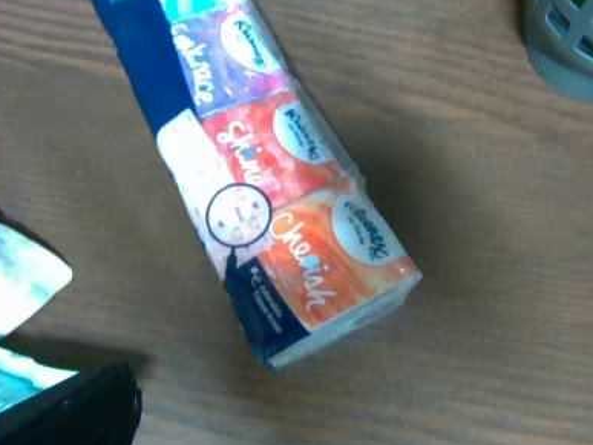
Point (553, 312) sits 25cm from the camera.
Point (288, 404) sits 24cm from the camera.
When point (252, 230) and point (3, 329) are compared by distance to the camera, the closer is point (252, 230).
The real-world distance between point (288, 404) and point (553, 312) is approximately 15cm.
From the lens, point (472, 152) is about 28cm away.
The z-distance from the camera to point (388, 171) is 28cm.
